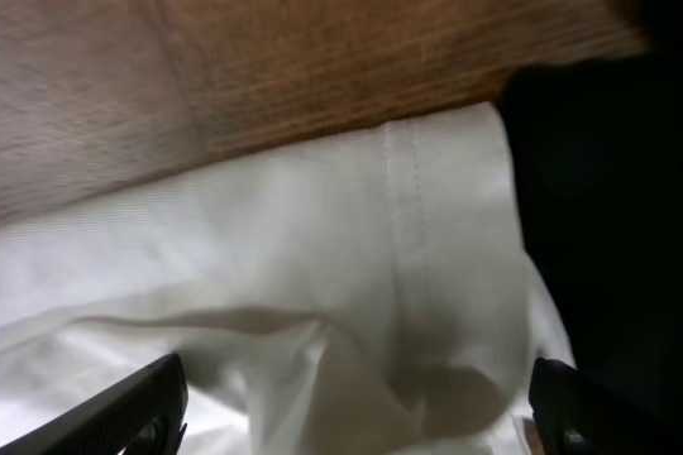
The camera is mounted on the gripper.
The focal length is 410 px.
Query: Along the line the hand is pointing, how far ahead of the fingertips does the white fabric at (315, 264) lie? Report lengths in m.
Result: 0.023 meters more.
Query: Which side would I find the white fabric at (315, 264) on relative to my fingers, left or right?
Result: Left!
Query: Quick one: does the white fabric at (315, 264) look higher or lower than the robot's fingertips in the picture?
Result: The white fabric at (315, 264) is higher in the picture.
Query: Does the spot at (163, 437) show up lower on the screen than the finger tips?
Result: Yes.
